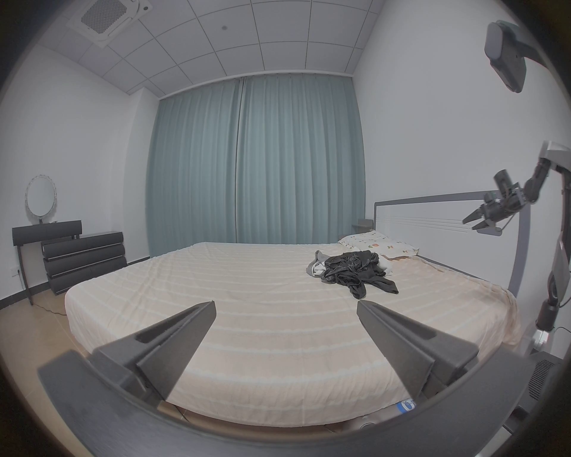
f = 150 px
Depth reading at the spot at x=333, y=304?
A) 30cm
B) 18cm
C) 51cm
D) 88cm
C
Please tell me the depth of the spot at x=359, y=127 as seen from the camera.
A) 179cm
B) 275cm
A
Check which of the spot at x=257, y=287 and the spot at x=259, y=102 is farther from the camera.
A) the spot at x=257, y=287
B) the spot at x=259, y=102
B
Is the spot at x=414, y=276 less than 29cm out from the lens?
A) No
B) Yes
A
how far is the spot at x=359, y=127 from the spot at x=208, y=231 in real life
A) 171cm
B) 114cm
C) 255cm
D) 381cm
C
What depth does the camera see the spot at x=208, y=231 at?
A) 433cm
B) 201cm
B
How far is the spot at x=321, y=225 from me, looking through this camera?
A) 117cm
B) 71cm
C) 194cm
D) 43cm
C
